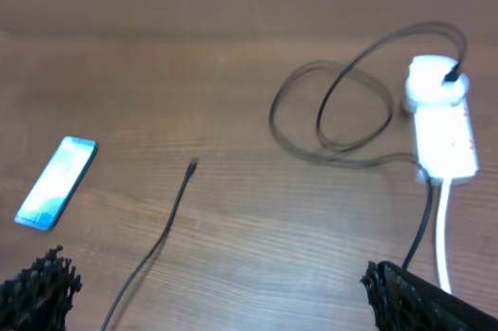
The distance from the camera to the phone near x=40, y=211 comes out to 478mm.
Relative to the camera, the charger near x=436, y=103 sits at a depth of 418mm.
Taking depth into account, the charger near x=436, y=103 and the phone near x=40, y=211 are 605mm apart.
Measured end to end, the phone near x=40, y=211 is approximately 163mm.
